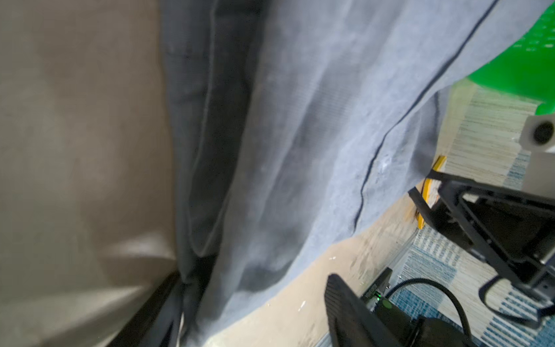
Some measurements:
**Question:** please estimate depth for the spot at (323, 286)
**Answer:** About 0.240 m

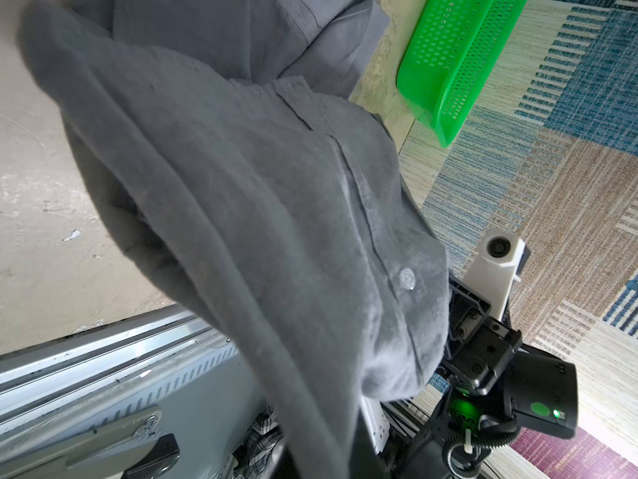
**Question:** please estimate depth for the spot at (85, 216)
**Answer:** About 0.184 m

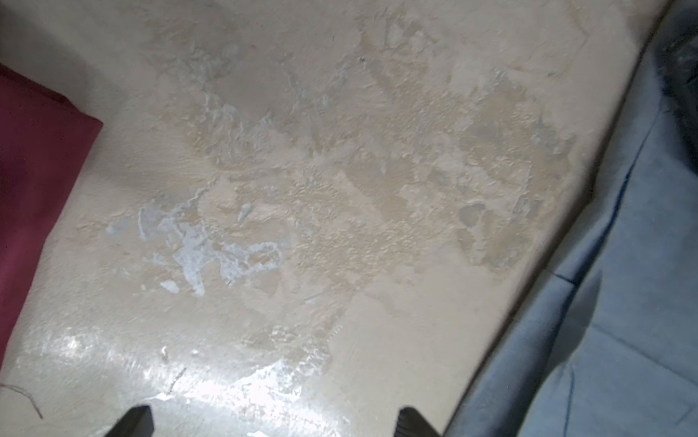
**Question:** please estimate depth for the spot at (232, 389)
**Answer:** About 0.165 m

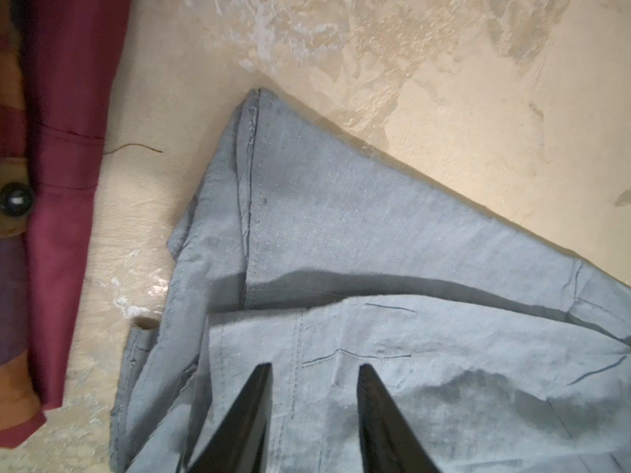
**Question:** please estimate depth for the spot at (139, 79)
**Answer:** About 0.125 m

